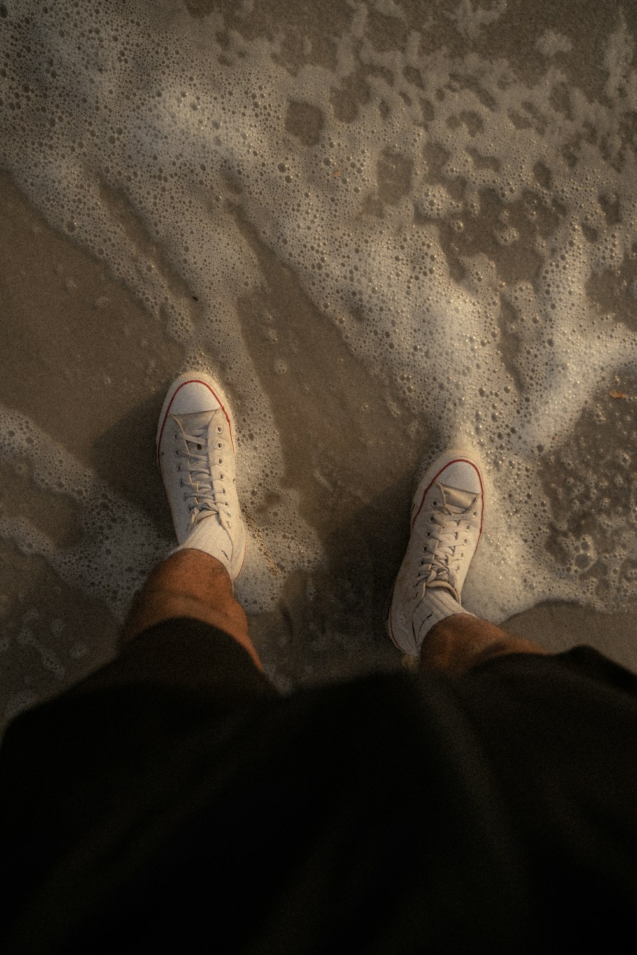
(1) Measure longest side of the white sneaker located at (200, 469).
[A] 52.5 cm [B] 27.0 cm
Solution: [B] 27.0 cm
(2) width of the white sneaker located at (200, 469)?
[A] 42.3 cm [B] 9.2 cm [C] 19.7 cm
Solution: [B] 9.2 cm
